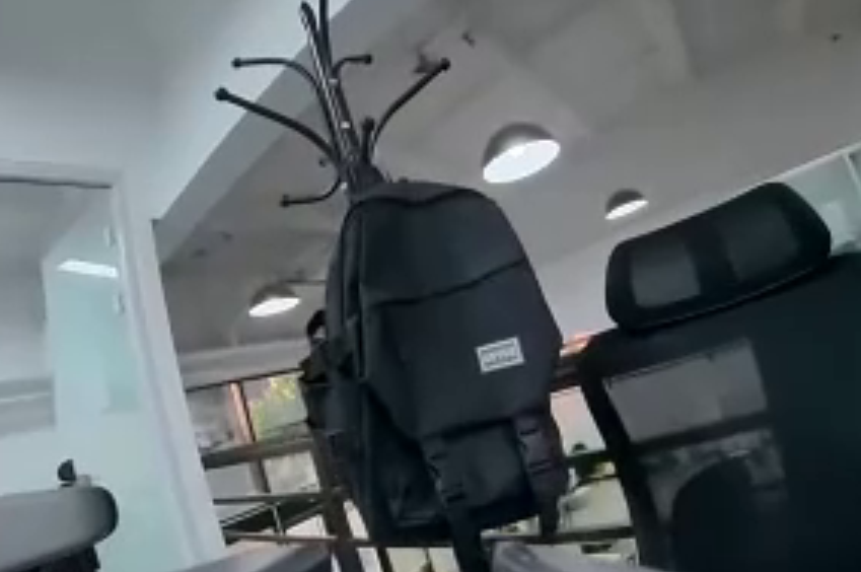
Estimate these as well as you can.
the bag near <430, 375> est. width (millimetres) = 284
the bag near <430, 375> actual length (millimetres) = 408
